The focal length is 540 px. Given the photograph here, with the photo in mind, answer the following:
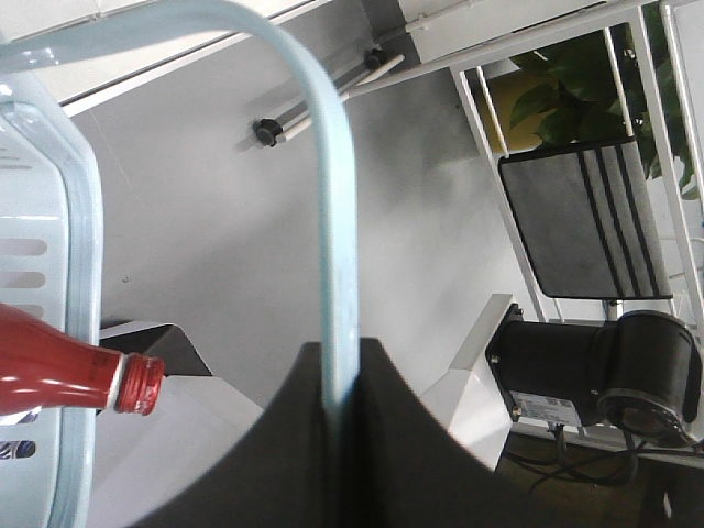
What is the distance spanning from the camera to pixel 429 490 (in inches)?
2.51

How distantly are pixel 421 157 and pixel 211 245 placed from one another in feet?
3.137

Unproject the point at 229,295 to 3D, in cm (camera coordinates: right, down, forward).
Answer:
(-25.0, 11.8, 120.6)

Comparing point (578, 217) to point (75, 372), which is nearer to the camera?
point (75, 372)

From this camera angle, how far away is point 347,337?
0.098 m

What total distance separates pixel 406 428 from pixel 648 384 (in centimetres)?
41.3

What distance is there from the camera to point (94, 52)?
166 mm

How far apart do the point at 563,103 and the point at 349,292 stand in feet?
6.059

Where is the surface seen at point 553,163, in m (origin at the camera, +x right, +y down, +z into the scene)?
(0.475, -0.178, 1.212)

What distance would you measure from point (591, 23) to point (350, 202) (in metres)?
1.190

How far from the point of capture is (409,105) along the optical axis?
1.859 meters

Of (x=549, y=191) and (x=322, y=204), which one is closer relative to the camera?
(x=322, y=204)

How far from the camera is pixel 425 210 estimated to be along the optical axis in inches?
74.16

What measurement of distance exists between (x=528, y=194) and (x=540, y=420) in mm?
884

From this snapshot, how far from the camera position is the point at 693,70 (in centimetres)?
101.0

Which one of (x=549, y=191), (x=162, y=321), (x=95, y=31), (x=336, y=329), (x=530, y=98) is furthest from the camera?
(x=530, y=98)

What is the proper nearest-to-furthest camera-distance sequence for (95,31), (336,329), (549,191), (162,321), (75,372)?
(336,329) < (95,31) < (75,372) < (162,321) < (549,191)

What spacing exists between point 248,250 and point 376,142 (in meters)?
0.651

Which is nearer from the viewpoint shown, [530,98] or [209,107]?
[209,107]

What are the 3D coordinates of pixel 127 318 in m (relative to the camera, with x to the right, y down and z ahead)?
(-0.410, 0.145, 1.036)

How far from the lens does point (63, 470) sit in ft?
0.890

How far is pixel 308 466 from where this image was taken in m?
0.073

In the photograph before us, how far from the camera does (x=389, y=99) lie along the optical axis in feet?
5.812
